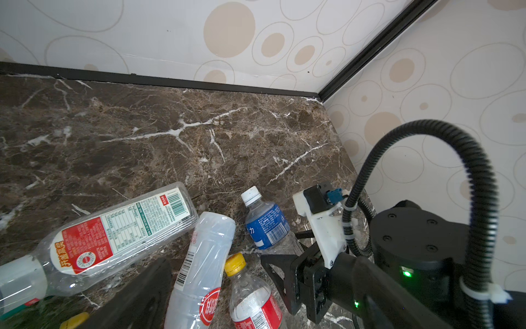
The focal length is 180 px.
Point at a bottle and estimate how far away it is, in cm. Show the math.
Location: (194, 297)
Endpoints: (181, 268), (221, 279)
Size in pixels = √((221 - 181)² + (279 - 268)²) = 41 px
True size ≈ 5.2 cm
Distance from the camera = focal length × true size / size in pixels = 180 × 5.2 / 41 = 22.8 cm
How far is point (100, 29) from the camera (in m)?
0.28
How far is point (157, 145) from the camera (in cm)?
30.2
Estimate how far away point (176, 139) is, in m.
0.32
